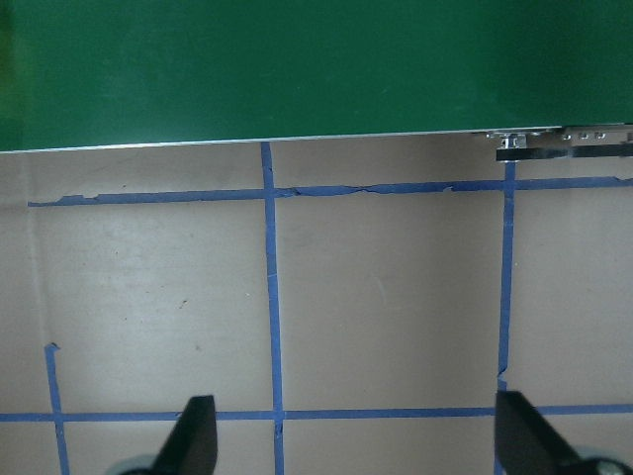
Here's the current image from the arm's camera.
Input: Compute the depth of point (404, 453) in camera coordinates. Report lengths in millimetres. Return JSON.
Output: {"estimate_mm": 499}
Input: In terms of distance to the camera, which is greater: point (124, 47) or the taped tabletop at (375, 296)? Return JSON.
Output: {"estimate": "taped tabletop at (375, 296)"}
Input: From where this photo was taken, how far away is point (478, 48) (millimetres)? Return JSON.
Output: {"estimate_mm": 367}
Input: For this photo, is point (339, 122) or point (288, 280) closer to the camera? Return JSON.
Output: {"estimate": "point (339, 122)"}
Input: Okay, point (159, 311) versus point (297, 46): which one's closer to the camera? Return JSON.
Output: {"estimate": "point (297, 46)"}
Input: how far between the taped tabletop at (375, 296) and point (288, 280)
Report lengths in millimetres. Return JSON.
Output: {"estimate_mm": 91}
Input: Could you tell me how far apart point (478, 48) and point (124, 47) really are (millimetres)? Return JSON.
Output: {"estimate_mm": 288}
